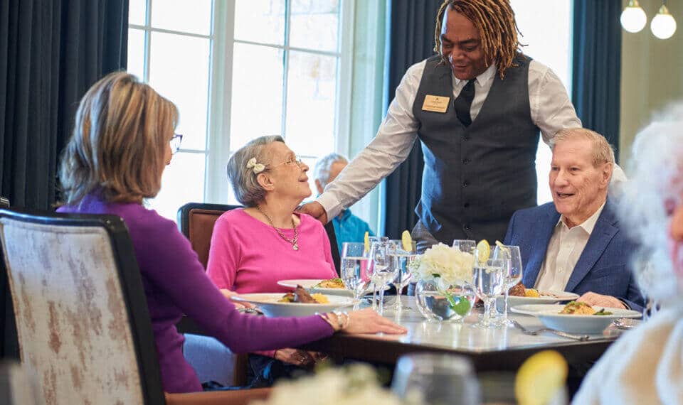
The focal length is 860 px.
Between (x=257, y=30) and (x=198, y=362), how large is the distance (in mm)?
3132

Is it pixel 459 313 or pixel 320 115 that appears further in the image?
pixel 320 115

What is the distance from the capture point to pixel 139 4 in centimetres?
500

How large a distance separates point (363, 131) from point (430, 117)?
2450 millimetres

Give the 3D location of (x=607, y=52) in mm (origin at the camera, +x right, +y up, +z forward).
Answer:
(2150, 1218, 6996)

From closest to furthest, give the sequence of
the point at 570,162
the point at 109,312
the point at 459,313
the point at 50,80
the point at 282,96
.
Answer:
the point at 109,312, the point at 459,313, the point at 570,162, the point at 50,80, the point at 282,96

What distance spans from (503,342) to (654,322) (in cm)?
77

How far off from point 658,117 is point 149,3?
4217 millimetres

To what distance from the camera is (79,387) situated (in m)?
1.64

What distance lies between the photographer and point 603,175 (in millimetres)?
2867

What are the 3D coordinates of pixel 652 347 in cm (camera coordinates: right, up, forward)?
(37, -17, 102)

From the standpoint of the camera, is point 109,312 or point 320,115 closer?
point 109,312

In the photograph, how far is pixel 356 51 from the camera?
5.89m

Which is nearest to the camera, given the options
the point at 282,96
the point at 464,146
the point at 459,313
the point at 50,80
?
the point at 459,313

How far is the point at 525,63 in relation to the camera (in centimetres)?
336

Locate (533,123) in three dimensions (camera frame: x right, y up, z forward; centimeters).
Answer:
(75, 31, 338)

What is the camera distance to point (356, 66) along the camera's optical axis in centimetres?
589

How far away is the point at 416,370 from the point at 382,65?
528 centimetres

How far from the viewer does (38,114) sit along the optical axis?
13.9 ft

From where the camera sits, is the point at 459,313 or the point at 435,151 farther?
the point at 435,151

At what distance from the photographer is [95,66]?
4.41 m

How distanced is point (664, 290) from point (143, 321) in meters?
0.93

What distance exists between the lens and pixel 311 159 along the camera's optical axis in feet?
19.2
